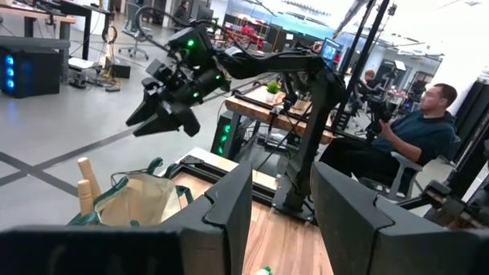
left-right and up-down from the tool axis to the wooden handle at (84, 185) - Left 28.5 centimetres / down 16.1 centimetres
